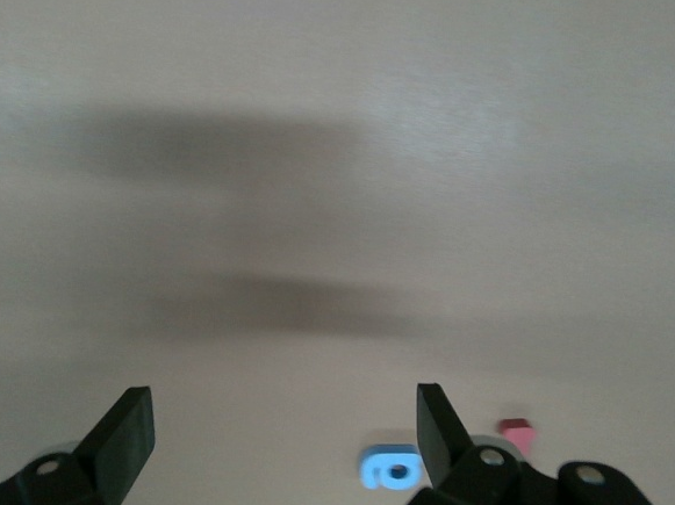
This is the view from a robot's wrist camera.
### The red letter at column 515, row 435 on the left side of the tool?
no

### How far ahead of the fingertips is the red letter at column 515, row 435, measured along the gripper's pointing direction?
around 73 mm

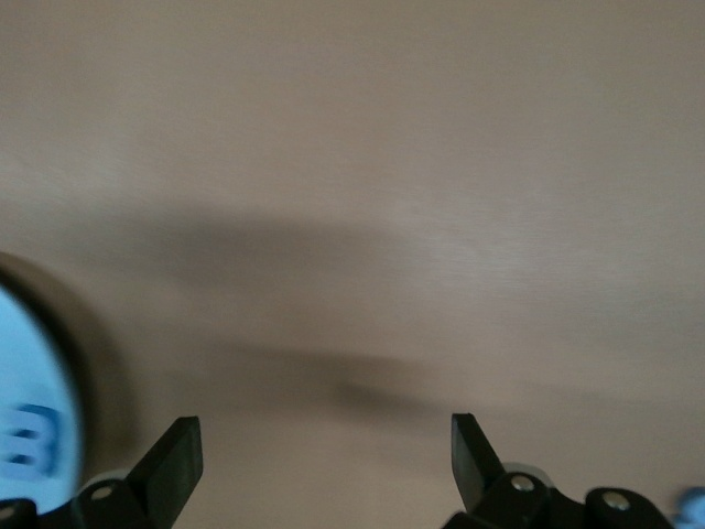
### The blue plate at column 29, row 364 on the left side of the tool?
yes

### How far ahead of the fingertips is the blue plate at column 29, row 364, measured along the gripper's pointing direction?
around 61 mm

